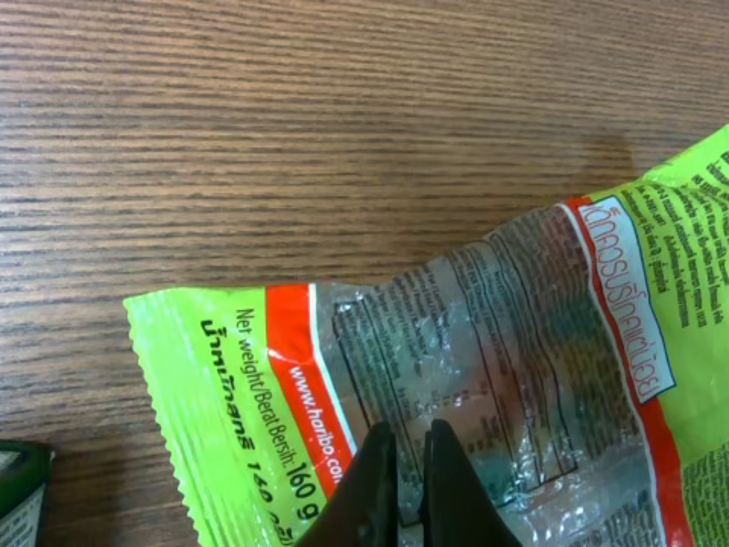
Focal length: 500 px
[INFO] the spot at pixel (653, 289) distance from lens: 118 millimetres
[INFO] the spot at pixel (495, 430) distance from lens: 115 millimetres
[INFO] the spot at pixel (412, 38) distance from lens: 131 millimetres
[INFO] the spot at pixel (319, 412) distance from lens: 108 millimetres
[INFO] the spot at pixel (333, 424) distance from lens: 108 millimetres
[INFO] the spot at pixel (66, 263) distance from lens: 112 millimetres
